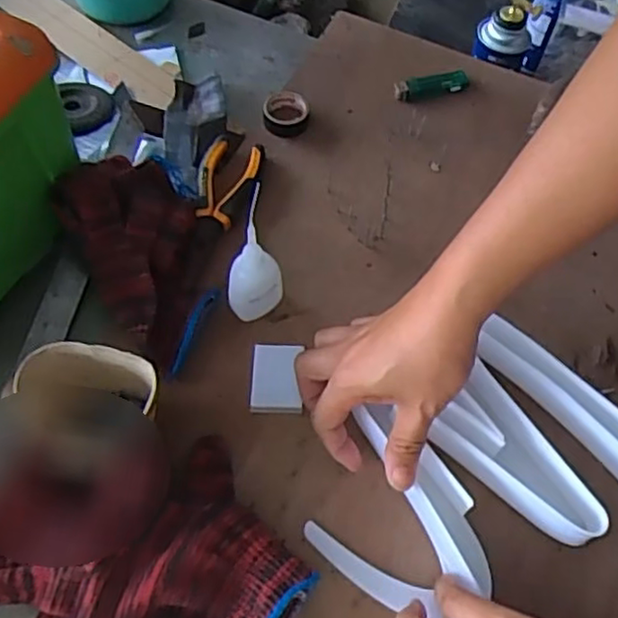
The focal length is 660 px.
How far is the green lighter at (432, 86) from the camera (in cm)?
68.8
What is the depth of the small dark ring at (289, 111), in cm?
64.5
